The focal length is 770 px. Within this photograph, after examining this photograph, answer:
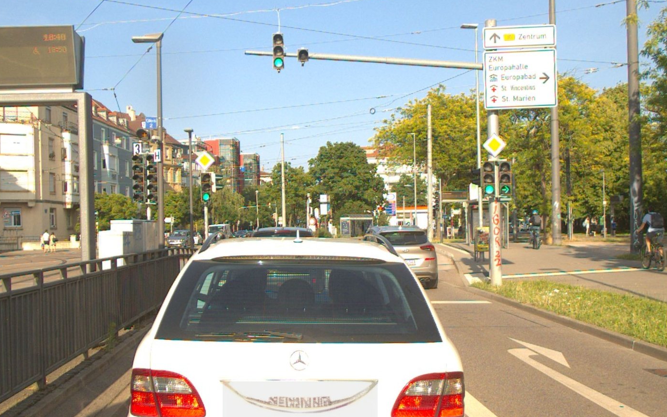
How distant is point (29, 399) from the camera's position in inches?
232

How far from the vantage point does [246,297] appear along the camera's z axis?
3.62m

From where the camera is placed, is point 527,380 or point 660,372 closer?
point 527,380

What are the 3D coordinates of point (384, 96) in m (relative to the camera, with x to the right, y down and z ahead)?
(1.98, -4.15, 30.40)

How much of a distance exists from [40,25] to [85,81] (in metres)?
0.86

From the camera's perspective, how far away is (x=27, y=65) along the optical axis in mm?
8278

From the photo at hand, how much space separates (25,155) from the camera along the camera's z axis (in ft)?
240

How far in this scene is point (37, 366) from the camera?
19.9 ft

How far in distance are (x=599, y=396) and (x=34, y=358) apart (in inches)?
202

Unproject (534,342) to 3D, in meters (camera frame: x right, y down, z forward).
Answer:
(2.82, 1.80, 10.94)

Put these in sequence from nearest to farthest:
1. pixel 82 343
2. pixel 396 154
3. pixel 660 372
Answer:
pixel 82 343
pixel 660 372
pixel 396 154

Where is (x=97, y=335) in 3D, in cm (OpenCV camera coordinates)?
(-248, 127, 802)

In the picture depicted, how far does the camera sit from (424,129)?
6751 centimetres

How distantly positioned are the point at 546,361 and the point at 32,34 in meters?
6.86

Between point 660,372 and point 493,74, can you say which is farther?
point 493,74

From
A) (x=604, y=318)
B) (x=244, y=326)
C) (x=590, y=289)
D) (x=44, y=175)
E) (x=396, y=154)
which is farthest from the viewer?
(x=44, y=175)

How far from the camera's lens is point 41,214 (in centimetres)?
7459

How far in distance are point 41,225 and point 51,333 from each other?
7297 centimetres

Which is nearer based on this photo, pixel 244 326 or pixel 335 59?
pixel 244 326

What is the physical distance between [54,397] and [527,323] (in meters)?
9.17

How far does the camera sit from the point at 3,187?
72185mm

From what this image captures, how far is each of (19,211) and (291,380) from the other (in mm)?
72232

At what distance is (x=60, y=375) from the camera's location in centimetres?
687
